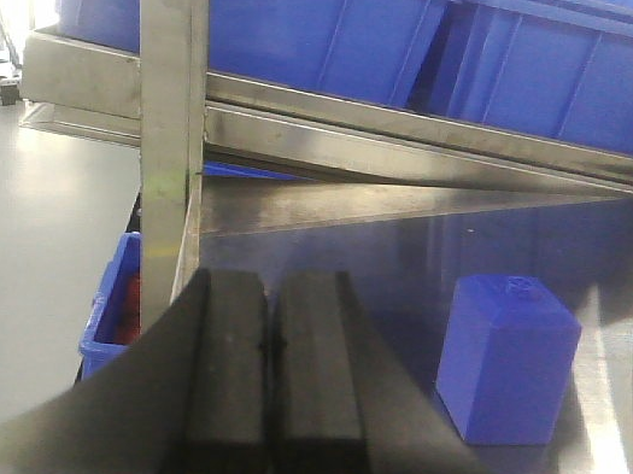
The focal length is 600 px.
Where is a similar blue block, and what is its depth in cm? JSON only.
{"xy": [513, 337], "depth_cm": 27.9}
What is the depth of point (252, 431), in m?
0.07
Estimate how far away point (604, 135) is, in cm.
72.1
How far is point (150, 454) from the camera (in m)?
0.06
